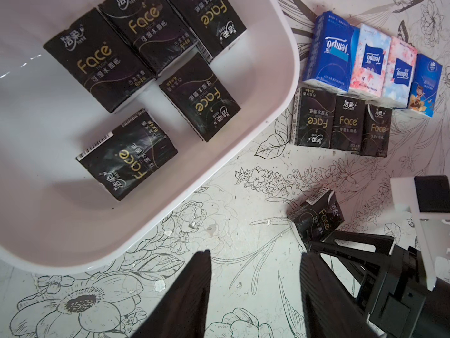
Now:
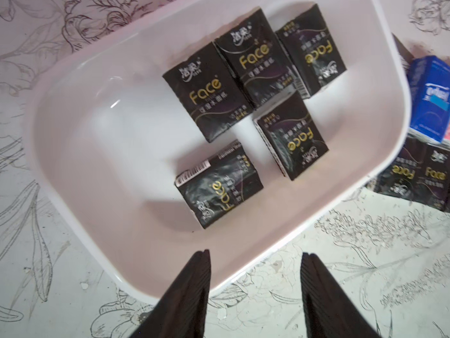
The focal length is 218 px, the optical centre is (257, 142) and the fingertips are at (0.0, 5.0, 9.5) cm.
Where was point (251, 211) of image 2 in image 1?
[170, 178]
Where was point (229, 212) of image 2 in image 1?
[144, 180]
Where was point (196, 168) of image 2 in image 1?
[99, 140]
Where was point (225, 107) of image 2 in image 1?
[120, 74]
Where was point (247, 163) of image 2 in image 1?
[155, 129]
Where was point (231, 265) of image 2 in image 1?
[134, 229]
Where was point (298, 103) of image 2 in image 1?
[199, 64]
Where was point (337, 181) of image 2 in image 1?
[242, 132]
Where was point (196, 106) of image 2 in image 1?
[87, 75]
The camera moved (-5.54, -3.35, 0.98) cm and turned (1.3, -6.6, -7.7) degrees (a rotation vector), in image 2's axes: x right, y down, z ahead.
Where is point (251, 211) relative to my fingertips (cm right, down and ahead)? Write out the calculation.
Match in image 1: (170, 178)
Lens distortion: small
Corrected for the turn = (170, 178) rotated by (-1.3, 6.6, 7.7) degrees = (193, 172)
Parallax in x = 193 - 251 = -58 px
Pixels from centre = 193 - 257 = -64 px
Depth = (focal length · move right - pixels from centre · move ahead) / parallax = (218 · (-5.54) - (-64) · 0.98) / (-58) = (-1207.72 - (-62.72)) / (-58) = -1145 / (-58) = 19.7 cm
Right of the camera ≈ -0.5 cm
Down from the camera ≈ 5.9 cm
From the fingertips = (right, down, depth) - fingertips = (-0.5, 5.9, 19.7) - (0.0, 5.0, 9.5) = (-0.5, 0.9, 10.2) cm
Is that point where the fingertips would close? no
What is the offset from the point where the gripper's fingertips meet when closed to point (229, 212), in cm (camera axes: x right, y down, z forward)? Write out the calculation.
Match in image 1: (144, 180)
Lens distortion: small
Corrected for the turn = (144, 180) rotated by (-1.3, 6.6, 7.7) degrees = (170, 170)
Parallax in x = 170 - 229 = -59 px
Pixels from centre = 170 - 257 = -87 px
Depth = (focal length · move right - pixels from centre · move ahead) / parallax = (218 · (-5.54) - (-87) · 0.98) / (-59) = (-1207.72 - (-85.26)) / (-59) = -1122.46 / (-59) = 19.0 cm
Right of the camera ≈ -2.4 cm
Down from the camera ≈ 5.7 cm
From the fingertips = (right, down, depth) - fingertips = (-2.4, 5.7, 19.0) - (0.0, 5.0, 9.5) = (-2.4, 0.7, 9.5) cm
Is that point where the fingertips would close? no
